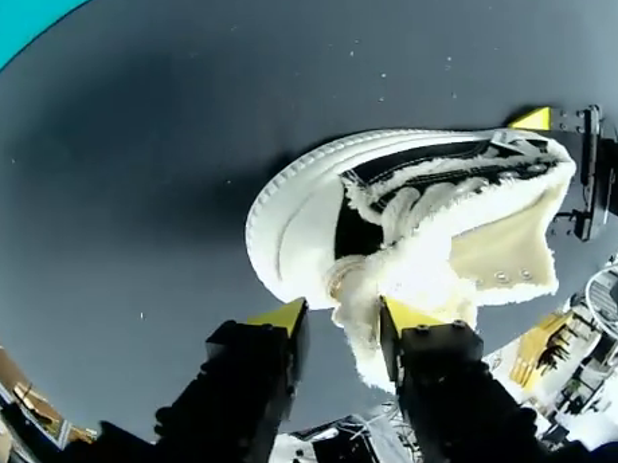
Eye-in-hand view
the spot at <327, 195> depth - 0.16 meters.
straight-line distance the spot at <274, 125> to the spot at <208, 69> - 0.06 meters.
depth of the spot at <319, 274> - 0.17 meters.
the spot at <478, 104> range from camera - 0.18 meters.
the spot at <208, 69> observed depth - 0.14 meters.
